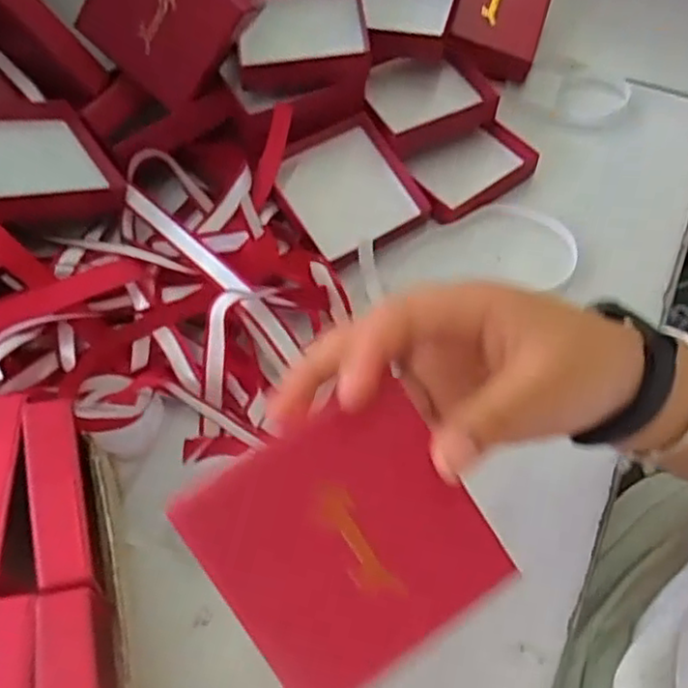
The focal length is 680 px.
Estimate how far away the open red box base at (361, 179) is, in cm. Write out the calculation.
Endpoints: (312, 137), (379, 240)
Real span ≈ 8.8 cm
Apparent span = √((379 − 312)² + (240 − 137)²) = 123 px
Distance from the camera = focal length × real span / apparent span = 680 × 8.8 / 123 = 48.7 cm
